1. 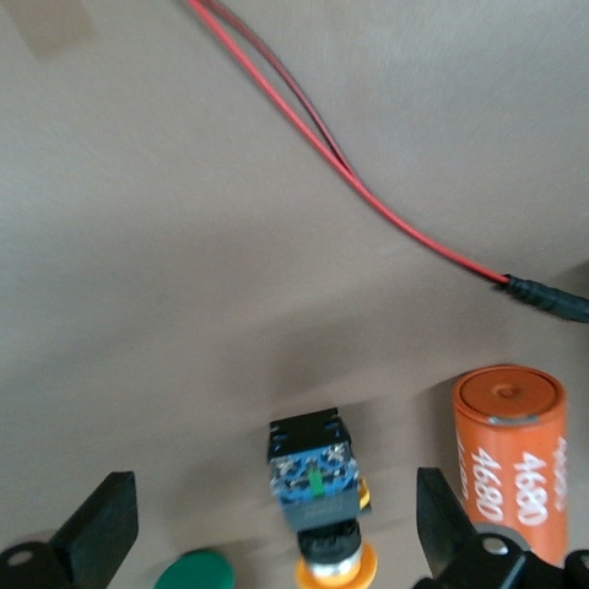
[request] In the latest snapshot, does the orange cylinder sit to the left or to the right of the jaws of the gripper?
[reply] Right.
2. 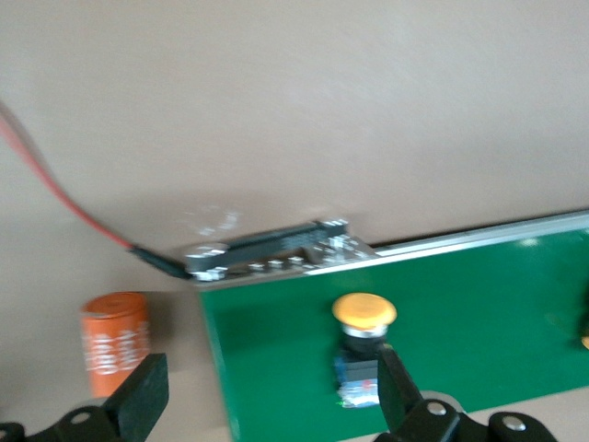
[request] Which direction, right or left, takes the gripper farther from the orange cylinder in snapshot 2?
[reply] Right.
